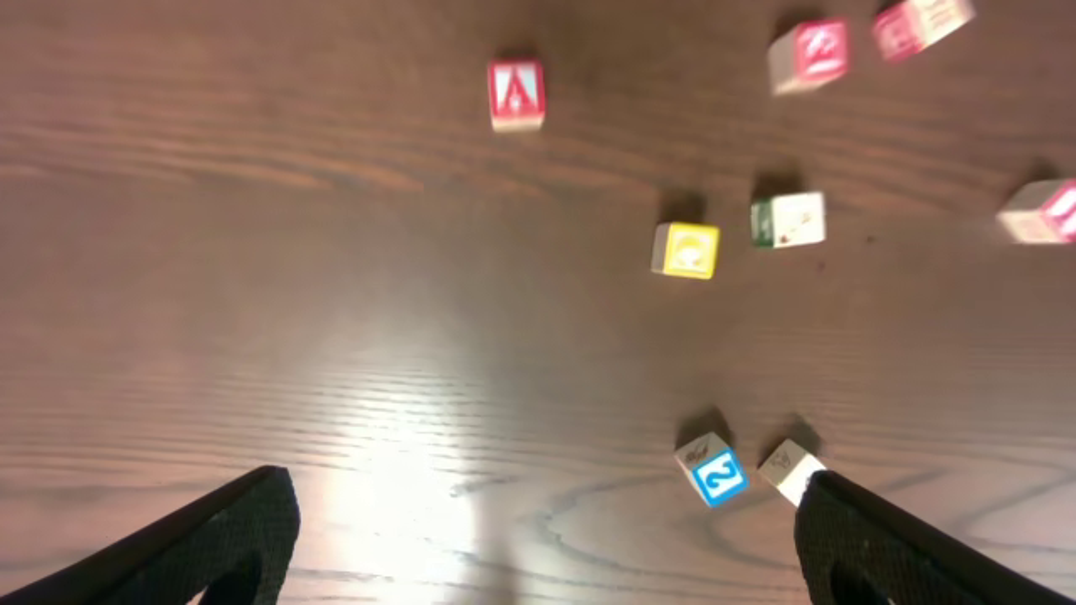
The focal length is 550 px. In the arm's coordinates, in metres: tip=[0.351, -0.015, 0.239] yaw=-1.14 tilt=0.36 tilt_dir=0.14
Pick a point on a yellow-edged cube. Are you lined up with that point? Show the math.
Yellow-edged cube: pixel (685, 242)
Where the gripper would land: (497, 313)
Offset right in the image ≈ 0.107 m
Offset up in the image ≈ 0.044 m
Image right, in the arm's axes = (cos(yaw), sin(yaw)) = (cos(-1.14), sin(-1.14)) = (0.418, -0.909)
Image up, in the arm's axes = (-sin(yaw), cos(yaw)) = (0.909, 0.418)
Move = offset right × image right + offset up × image up = 0.107 × (0.418, -0.909) + 0.044 × (0.909, 0.418) = (0.085, -0.079) m
New position = tip + move = (0.351, -0.015) + (0.085, -0.079) = (0.436, -0.094) m
Distance to move = √(0.085² + (-0.079)²) = 0.116 m
Lined up (within 0.02 m)? 0.116 ≥ 0.02, so no
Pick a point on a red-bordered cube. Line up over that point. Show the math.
Red-bordered cube: pixel (516, 83)
Where the gripper would land: (497, 313)
Offset right in the image ≈ 0.010 m
Offset up in the image ≈ 0.131 m
Image right, in the arm's axes = (cos(yaw), sin(yaw)) = (cos(-1.14), sin(-1.14)) = (0.418, -0.909)
Image up, in the arm's axes = (-sin(yaw), cos(yaw)) = (0.909, 0.418)
Move = offset right × image right + offset up × image up = 0.010 × (0.418, -0.909) + 0.131 × (0.909, 0.418) = (0.123, 0.046) m
New position = tip + move = (0.351, -0.015) + (0.123, 0.046) = (0.474, 0.031) m
Distance to move = √(0.123² + 0.046²) = 0.131 m
Lined up already (within 0.02 m)? 0.131 ≥ 0.02, so no
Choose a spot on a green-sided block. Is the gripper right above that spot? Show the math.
Green-sided block: pixel (785, 215)
Where the gripper would land: (497, 313)
Offset right in the image ≈ 0.168 m
Offset up in the image ≈ 0.061 m
Image right, in the arm's axes = (cos(yaw), sin(yaw)) = (cos(-1.14), sin(-1.14)) = (0.418, -0.909)
Image up, in the arm's axes = (-sin(yaw), cos(yaw)) = (0.909, 0.418)
Move = offset right × image right + offset up × image up = 0.168 × (0.418, -0.909) + 0.061 × (0.909, 0.418) = (0.126, -0.127) m
New position = tip + move = (0.351, -0.015) + (0.126, -0.127) = (0.477, -0.142) m
Distance to move = √(0.126² + (-0.127)²) = 0.179 m
Lined up (within 0.02 m)? 0.179 ≥ 0.02, so no
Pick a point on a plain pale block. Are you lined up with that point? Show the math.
Plain pale block: pixel (791, 464)
Where the gripper would land: (497, 313)
Offset right in the image ≈ 0.186 m
Offset up in the image ≈ -0.096 m
Image right, in the arm's axes = (cos(yaw), sin(yaw)) = (cos(-1.14), sin(-1.14)) = (0.418, -0.909)
Image up, in the arm's axes = (-sin(yaw), cos(yaw)) = (0.909, 0.418)
Move = offset right × image right + offset up × image up = 0.186 × (0.418, -0.909) + (-0.096) × (0.909, 0.418) = (-0.010, -0.209) m
New position = tip + move = (0.351, -0.015) + (-0.010, -0.209) = (0.341, -0.224) m
Distance to move = √((-0.010)² + (-0.209)²) = 0.209 m
Lined up (within 0.02 m)? 0.209 ≥ 0.02, so no
